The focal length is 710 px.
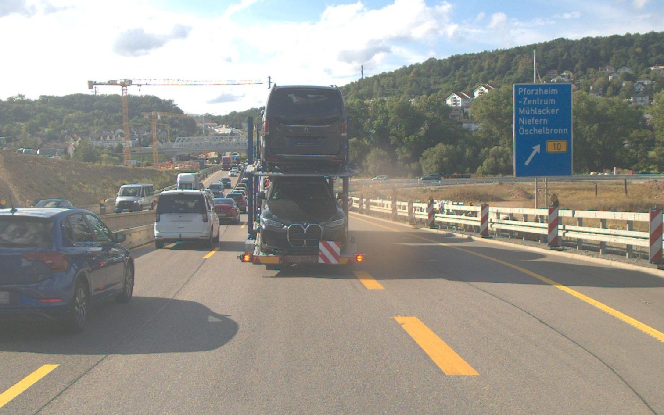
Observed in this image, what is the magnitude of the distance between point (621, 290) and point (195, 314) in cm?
714

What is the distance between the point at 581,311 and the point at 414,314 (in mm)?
2324

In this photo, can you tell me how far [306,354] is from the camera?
285 inches

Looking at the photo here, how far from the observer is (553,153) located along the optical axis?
78.9ft

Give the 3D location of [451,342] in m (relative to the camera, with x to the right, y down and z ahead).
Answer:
(1.31, 1.41, 7.83)

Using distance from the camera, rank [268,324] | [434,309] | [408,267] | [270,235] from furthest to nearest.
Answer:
[408,267], [270,235], [434,309], [268,324]

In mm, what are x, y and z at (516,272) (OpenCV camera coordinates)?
(3836, 1291, 14920)

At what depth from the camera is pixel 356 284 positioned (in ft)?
43.4

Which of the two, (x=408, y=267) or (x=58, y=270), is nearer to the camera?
(x=58, y=270)

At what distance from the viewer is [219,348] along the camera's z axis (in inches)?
294

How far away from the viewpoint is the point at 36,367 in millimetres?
6618

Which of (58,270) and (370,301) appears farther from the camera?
(370,301)

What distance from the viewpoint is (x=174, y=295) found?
11.6 metres

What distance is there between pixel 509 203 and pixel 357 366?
20.5m

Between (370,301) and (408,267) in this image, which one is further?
(408,267)

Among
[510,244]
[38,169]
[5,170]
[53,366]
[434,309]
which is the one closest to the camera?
[53,366]

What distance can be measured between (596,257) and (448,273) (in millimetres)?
4787

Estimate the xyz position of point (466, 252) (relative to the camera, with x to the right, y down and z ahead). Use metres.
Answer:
(3.79, 1.22, 20.17)

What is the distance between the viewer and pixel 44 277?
7481mm

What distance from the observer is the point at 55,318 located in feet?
24.5

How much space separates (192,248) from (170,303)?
40.6ft

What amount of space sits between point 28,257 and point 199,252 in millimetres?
13841

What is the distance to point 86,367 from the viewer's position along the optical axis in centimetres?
650
